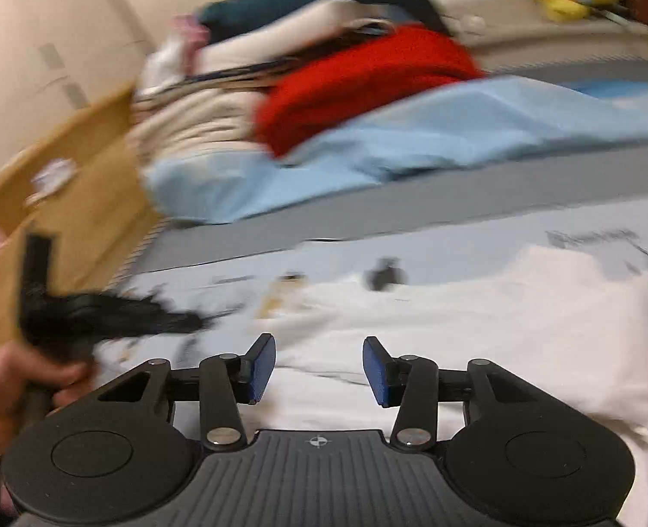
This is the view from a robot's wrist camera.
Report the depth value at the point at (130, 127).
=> 41.1 in
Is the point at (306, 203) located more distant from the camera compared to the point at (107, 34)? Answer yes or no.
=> no
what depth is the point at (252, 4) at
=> 27.8 in
